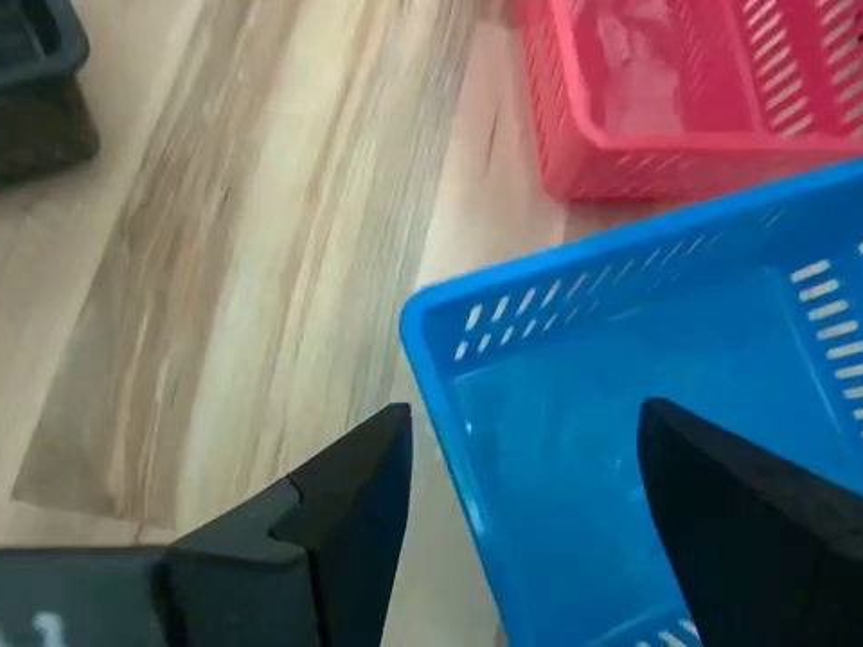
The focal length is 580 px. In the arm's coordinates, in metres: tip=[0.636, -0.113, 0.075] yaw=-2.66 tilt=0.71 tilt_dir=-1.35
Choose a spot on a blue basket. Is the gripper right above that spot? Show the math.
Blue basket: at (793, 306)
Going straight down, the gripper lands at: (457, 459)
Offset right in the image: about 0.117 m
Offset up in the image: about 0.053 m
Image right, in the arm's axes = (cos(yaw), sin(yaw)) = (cos(-2.66), sin(-2.66)) = (-0.886, -0.463)
Image up, in the arm's axes = (-sin(yaw), cos(yaw)) = (0.463, -0.886)
Move = offset right * image right + offset up * image up = 0.117 * (-0.886, -0.463) + 0.053 * (0.463, -0.886) = (-0.079, -0.101) m
Goal = tip + move = (0.636, -0.113) + (-0.079, -0.101) = (0.557, -0.214) m
Distance to move = sqrt((-0.079)^2 + (-0.101)^2) = 0.128 m
Lined up (within 0.02 m)? 0.128 >= 0.02, so no
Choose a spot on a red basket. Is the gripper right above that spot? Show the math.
Red basket: at (705, 96)
Going straight down, the gripper lands at: (457, 459)
Offset right in the image: about 0.091 m
Offset up in the image: about 0.134 m
Image right, in the arm's axes = (cos(yaw), sin(yaw)) = (cos(-2.66), sin(-2.66)) = (-0.886, -0.463)
Image up, in the arm's axes = (-sin(yaw), cos(yaw)) = (0.463, -0.886)
Move = offset right * image right + offset up * image up = 0.091 * (-0.886, -0.463) + 0.134 * (0.463, -0.886) = (-0.019, -0.161) m
Goal = tip + move = (0.636, -0.113) + (-0.019, -0.161) = (0.617, -0.274) m
Distance to move = sqrt((-0.019)^2 + (-0.161)^2) = 0.162 m
Lined up (within 0.02 m)? 0.162 >= 0.02, so no
